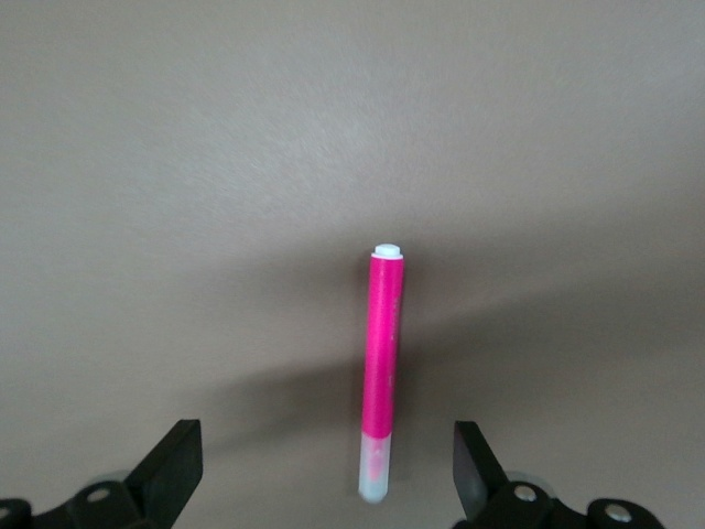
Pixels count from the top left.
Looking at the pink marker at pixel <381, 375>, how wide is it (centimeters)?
1.5 cm
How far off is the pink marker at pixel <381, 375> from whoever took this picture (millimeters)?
The depth is 206 mm.
